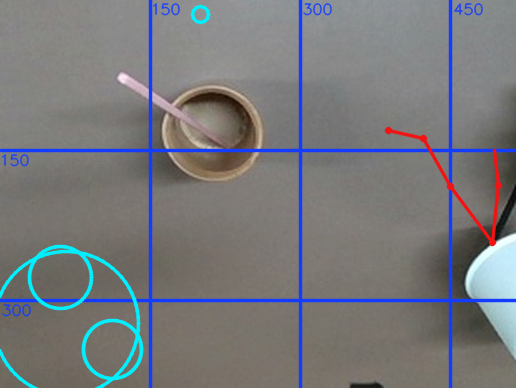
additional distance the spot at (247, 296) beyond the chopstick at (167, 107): 19.0 cm
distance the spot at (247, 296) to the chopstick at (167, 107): 26.5 cm
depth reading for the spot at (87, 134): 64.4 cm
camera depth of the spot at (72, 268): 67.5 cm
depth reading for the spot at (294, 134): 65.3 cm
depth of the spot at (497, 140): 66.3 cm
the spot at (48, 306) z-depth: 68.4 cm
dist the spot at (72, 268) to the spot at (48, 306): 5.2 cm
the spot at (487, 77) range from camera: 64.8 cm
